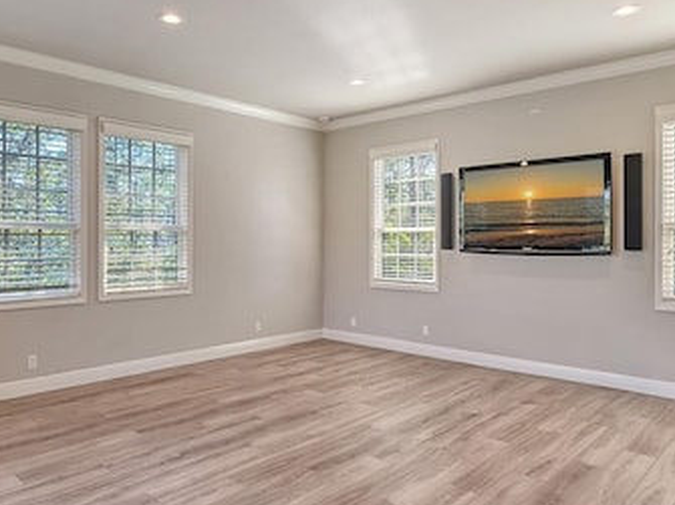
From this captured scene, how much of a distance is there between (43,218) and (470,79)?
14.1ft

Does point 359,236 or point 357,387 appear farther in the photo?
point 359,236

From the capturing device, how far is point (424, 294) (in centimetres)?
646

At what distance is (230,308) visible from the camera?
6.47 metres

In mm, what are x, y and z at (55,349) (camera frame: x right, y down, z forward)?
(-2558, 875, 5080)

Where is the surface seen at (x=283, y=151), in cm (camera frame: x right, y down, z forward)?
(-69, -130, 702)

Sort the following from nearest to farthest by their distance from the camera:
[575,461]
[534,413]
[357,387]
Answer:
[575,461] < [534,413] < [357,387]

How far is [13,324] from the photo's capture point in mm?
4818

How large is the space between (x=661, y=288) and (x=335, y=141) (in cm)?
434

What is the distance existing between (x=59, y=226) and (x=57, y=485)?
269 centimetres

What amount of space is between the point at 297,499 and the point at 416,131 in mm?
4662

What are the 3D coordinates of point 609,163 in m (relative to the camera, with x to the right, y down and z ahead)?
(2.50, -0.81, 4.90)

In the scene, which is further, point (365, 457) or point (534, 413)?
point (534, 413)

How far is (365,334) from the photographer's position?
23.2 feet

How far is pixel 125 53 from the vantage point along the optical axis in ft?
15.7

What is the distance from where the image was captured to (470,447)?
3.61 m

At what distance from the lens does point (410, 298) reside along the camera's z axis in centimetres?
660

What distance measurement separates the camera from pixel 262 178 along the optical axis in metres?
6.79

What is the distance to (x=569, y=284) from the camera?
206 inches

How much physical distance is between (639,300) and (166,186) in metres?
4.82

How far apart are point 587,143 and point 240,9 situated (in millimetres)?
3372

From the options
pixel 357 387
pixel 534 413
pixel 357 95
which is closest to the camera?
pixel 534 413

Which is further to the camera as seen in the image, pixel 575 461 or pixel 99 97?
pixel 99 97
